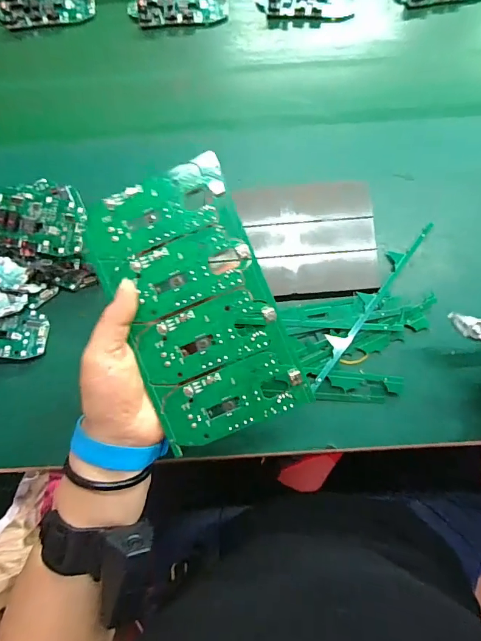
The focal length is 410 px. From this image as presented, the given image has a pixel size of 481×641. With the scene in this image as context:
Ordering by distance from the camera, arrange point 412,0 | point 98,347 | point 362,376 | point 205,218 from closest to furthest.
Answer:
point 98,347, point 205,218, point 362,376, point 412,0

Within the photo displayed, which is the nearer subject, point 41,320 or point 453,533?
point 41,320

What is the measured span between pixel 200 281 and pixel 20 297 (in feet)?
0.598

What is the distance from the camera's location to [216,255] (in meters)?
0.299

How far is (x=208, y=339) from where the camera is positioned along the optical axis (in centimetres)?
29.8

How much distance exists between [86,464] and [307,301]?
8.69 inches

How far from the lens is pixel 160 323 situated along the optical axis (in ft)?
0.977

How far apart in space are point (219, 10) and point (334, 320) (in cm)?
33.7

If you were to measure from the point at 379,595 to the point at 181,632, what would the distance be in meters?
0.158

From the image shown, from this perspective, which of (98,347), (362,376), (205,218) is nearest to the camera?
(98,347)

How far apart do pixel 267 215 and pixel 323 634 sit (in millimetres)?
348

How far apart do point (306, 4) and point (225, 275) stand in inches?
12.62

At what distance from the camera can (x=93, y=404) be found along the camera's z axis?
274 mm

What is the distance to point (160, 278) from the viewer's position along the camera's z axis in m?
0.300

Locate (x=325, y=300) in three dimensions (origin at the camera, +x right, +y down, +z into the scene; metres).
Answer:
(0.076, -0.017, 0.367)

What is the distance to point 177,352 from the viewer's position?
297 millimetres

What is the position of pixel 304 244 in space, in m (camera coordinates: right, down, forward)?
(0.057, -0.067, 0.370)

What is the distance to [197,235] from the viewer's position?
302mm

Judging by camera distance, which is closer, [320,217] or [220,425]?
[220,425]

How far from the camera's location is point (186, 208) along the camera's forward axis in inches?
11.92

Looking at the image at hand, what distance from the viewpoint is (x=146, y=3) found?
0.433 metres

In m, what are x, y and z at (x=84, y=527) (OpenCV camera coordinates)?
(-0.111, 0.148, 0.290)

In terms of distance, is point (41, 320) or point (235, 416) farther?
point (41, 320)
